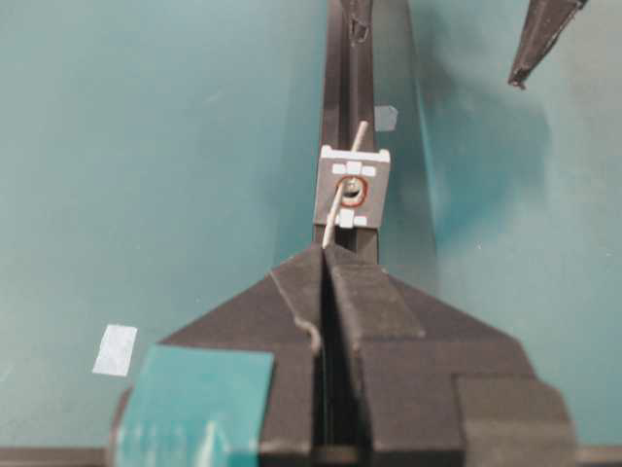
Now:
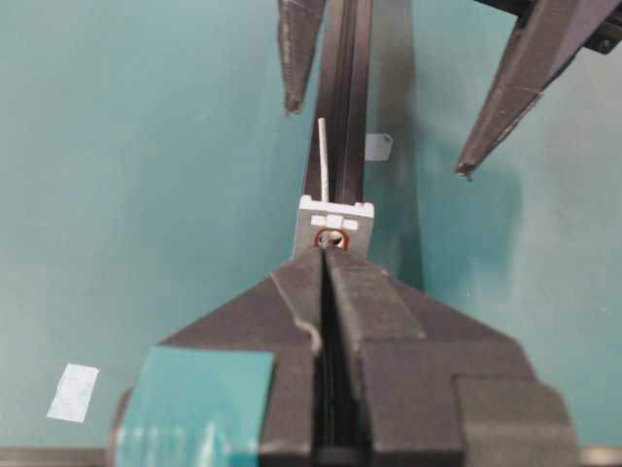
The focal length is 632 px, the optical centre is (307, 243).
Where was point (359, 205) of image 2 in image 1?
[374, 152]
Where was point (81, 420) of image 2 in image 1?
[124, 374]
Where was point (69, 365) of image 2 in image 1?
[109, 326]
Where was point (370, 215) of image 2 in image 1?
[387, 160]
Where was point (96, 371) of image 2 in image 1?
[135, 330]
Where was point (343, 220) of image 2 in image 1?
[362, 166]
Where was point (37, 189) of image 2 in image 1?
[65, 170]
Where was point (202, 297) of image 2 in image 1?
[229, 259]
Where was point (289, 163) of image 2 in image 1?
[301, 136]
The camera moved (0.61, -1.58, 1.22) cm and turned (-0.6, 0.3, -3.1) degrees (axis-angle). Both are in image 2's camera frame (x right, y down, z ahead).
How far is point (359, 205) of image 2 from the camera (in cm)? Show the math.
In image 1: (374, 152)
Lens distortion: small
Corrected for the turn = (374, 152) rotated by (0.6, -0.3, 3.1) degrees = (376, 149)
Shift in y = 149 - 205 = -56 px
Pixels from centre = 149 - 243 = -94 px
Depth = (focal length · move down - pixels from centre · move ahead) / shift = (632 · (-1.58) - (-94) · 1.22) / (-56) = (-998.56 - (-114.68)) / (-56) = -883.88 / (-56) = 15.8 cm
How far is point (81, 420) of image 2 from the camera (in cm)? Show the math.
In image 1: (124, 374)
Lens distortion: small
Corrected for the turn = (124, 374) rotated by (0.6, -0.3, 3.1) degrees = (114, 357)
Shift in y = 357 - 420 = -63 px
Pixels from centre = 357 - 243 = 114 px
Depth = (focal length · move down - pixels from centre · move ahead) / shift = (632 · (-1.58) - 114 · 1.22) / (-63) = (-998.56 - 139.08) / (-63) = -1137.64 / (-63) = 18.1 cm
